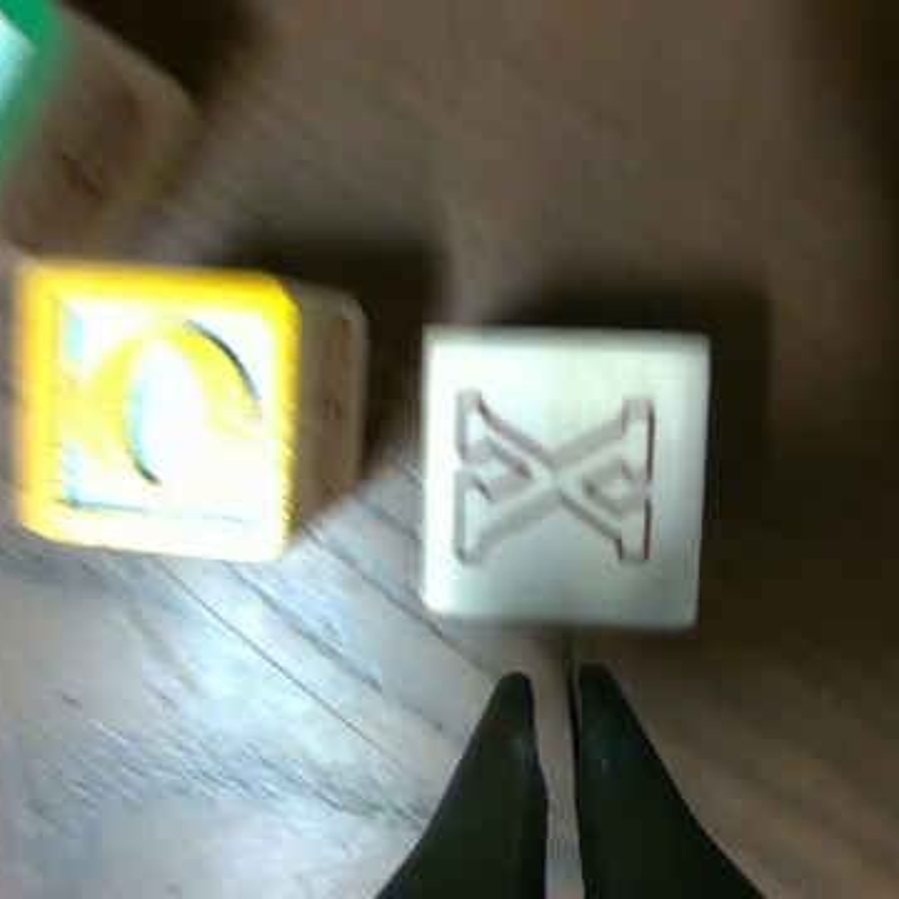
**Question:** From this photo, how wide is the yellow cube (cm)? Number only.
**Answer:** 3.8

